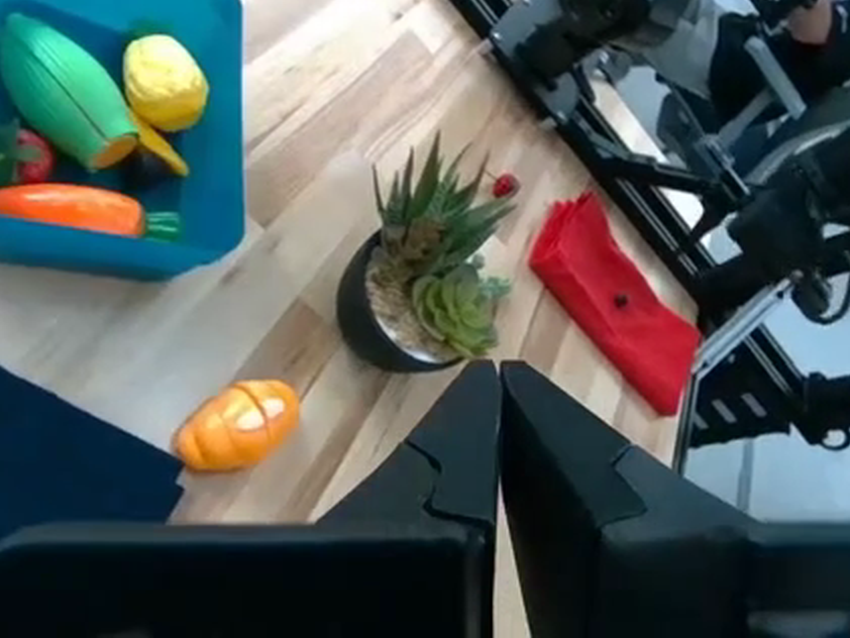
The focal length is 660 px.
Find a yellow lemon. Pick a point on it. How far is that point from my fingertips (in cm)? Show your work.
Where the fingertips would meet: pixel (509, 394), depth ≈ 11.0 cm
Yellow lemon: pixel (168, 91), depth ≈ 37.1 cm
Ahead = object depth - fingertip depth = 37.1 - 11.0 = 26.1 cm
Right of the fingertips ≈ -17.0 cm
Down from the fingertips ≈ -12.6 cm
Total distance = √(ahead² + right² + down²) = √(26.1² + (-17.0)² + (-12.6)²) = 33.6 cm
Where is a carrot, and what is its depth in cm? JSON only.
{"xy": [65, 204], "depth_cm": 31.8}
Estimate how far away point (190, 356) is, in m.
0.375
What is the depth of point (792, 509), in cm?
281.5
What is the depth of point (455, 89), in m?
0.636
